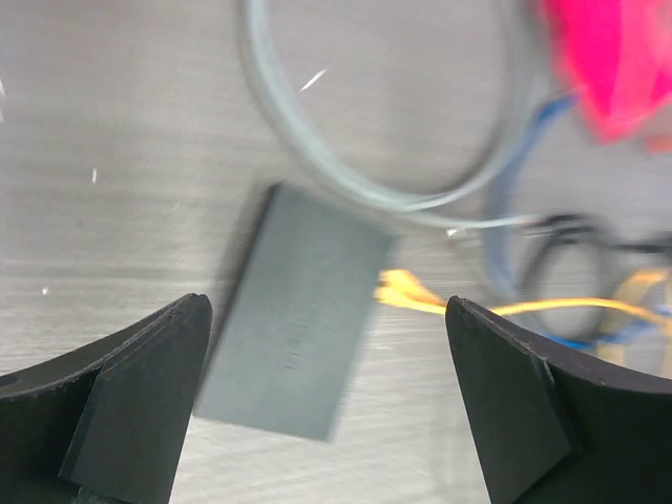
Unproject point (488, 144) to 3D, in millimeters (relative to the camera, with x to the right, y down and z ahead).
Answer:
(139, -101, 376)

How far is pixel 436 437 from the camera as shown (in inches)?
14.39

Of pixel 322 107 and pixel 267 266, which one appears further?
pixel 322 107

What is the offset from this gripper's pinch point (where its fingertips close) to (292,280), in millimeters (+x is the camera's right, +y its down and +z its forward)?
(-26, -1, 125)

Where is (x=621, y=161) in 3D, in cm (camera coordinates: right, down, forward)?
(32.0, -10.5, 46.0)

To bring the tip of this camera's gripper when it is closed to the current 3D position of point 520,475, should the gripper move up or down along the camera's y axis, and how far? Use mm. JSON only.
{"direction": "down", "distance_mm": 32}

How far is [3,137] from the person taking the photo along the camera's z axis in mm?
226

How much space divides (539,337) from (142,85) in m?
0.26

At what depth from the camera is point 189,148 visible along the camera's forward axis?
0.877 ft

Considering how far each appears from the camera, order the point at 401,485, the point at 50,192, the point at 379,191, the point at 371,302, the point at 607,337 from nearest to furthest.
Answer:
the point at 50,192
the point at 371,302
the point at 379,191
the point at 401,485
the point at 607,337

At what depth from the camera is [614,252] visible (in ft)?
1.52

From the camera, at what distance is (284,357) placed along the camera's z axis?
27.5 cm

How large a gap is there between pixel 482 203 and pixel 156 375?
333mm

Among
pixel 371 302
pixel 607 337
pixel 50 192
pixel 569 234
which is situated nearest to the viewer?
pixel 50 192

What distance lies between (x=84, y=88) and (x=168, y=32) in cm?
6.3

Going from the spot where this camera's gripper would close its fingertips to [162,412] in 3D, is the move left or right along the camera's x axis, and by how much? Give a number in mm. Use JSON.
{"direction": "left", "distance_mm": 43}

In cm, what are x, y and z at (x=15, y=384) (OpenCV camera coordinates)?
(-5.5, 2.2, 7.0)

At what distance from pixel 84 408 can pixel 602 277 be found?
0.51 m

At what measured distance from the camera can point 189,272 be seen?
27.1 cm

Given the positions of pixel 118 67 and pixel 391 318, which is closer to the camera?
pixel 118 67

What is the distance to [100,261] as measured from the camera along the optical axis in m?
0.25

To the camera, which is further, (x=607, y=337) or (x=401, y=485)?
(x=607, y=337)

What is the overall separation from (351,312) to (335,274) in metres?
0.03

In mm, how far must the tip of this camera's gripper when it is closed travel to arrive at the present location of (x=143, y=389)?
69

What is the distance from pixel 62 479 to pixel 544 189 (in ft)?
1.43

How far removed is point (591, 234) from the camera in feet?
1.45

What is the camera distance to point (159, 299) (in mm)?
264
